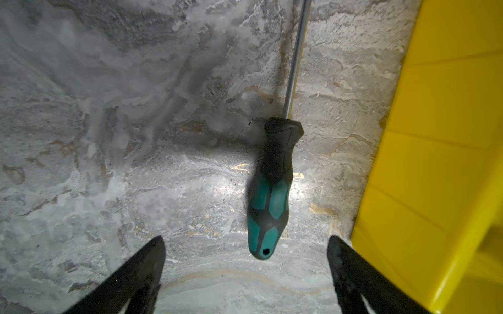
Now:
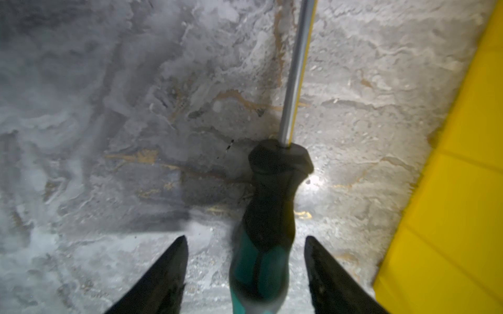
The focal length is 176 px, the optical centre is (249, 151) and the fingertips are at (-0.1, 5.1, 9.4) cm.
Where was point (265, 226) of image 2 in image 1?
[274, 167]
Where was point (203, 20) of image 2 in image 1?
[240, 44]
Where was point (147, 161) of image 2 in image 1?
[196, 130]
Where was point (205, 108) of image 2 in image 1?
[236, 96]
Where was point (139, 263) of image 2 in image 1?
[180, 209]
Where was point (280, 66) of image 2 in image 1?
[283, 72]
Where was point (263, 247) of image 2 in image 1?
[273, 180]
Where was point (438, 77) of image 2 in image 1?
[381, 82]
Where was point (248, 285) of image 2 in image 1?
[262, 209]
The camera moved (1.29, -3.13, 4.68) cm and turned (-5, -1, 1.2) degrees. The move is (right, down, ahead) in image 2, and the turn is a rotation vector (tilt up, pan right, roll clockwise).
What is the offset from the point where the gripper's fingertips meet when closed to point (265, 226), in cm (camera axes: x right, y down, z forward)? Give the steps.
In image 1: (274, 167)
Lens distortion: small
With the camera's turn undone = (274, 167) rotated by (5, 1, -1.2) degrees = (277, 151)
Parallax in y = 151 - 226 = -75 px
Pixels from centre = 151 - 151 = 0 px
Depth = (focal length * move down - pixels from centre * move ahead) / parallax = (176 * (-3.13) - 0 * 4.68) / (-75) = (-550.88 - 0) / (-75) = -550.88 / (-75) = 7.3 cm
Right of the camera = (x - centre x) * depth / focal length = (265 - 249) * 7.3 / 176 = 0.7 cm
Down from the camera = (y - centre y) * depth / focal length = (226 - 151) * 7.3 / 176 = 3.1 cm
From the fingertips = (right, down, depth) - fingertips = (0.7, 3.1, 7.3) - (-0.1, 5.1, 9.4) = (0.8, -2.0, -2.1) cm
Would closing now pinch that exact spot? no
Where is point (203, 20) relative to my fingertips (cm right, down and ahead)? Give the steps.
In image 1: (240, 44)
Lens distortion: small
With the camera's turn undone = (240, 44) rotated by (5, 1, -1.2) degrees = (240, 22)
Parallax in x = 240 - 203 = 37 px
Pixels from centre = 240 - 249 = -9 px
Depth = (focal length * move right - pixels from centre * move ahead) / parallax = (176 * 1.29 - (-9) * 4.68) / 37 = (227.04 - (-42.12)) / 37 = 269.16 / 37 = 7.3 cm
Right of the camera: about -1.9 cm
Down from the camera: about -5.1 cm
From the fingertips = (right, down, depth) - fingertips = (-1.9, -5.1, 7.3) - (-0.1, 5.1, 9.4) = (-1.8, -10.2, -2.1) cm
Would closing now pinch that exact spot? no
